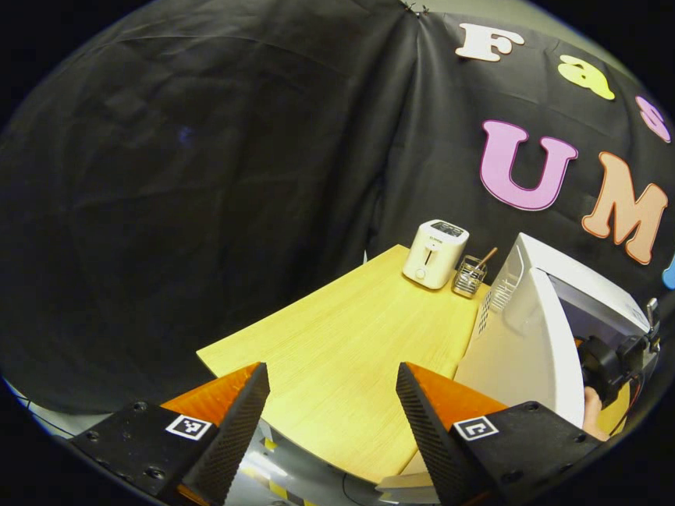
Comparing the spot at pixel (234,172) with the spot at pixel (432,276), the object at greater depth is the spot at pixel (432,276).
Between the spot at pixel (230,309) and the spot at pixel (417,210), the nearer to the camera turns out to be the spot at pixel (230,309).
Looking through the camera, the spot at pixel (180,179) is about 37.6 centimeters away.
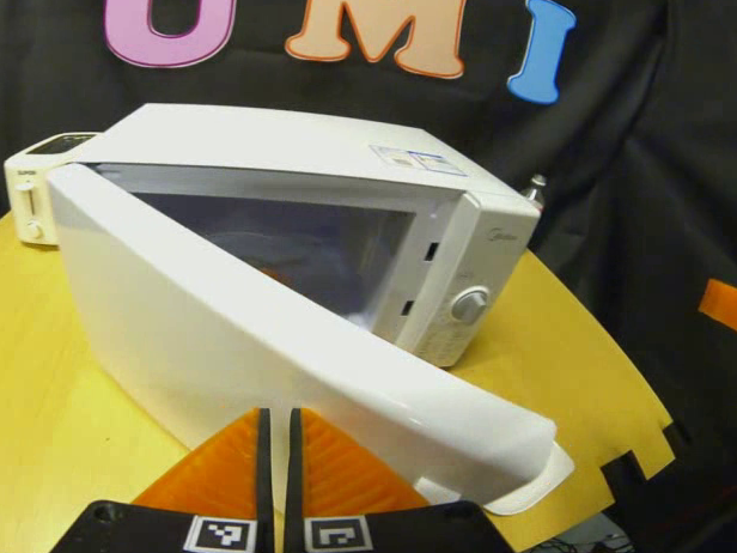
Comparing the spot at pixel (401,255) with the spot at pixel (141,189), the object at greater depth is the spot at pixel (401,255).
Between the spot at pixel (544,293) and the spot at pixel (454,292), the nearer to the camera turns out to be the spot at pixel (454,292).
Looking through the camera, the spot at pixel (40,342) is about 30.8 centimeters away.
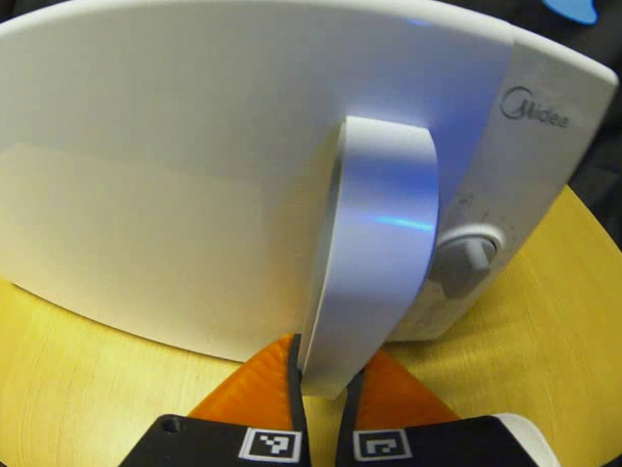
Comparing the spot at pixel (471,384) with the spot at pixel (409,405), the object at greater depth is the spot at pixel (471,384).
Between the spot at pixel (473,364) and the spot at pixel (524,308), the nearer to the camera turns out to be the spot at pixel (473,364).
Looking through the camera, the spot at pixel (541,203) is about 10.0 centimeters away.
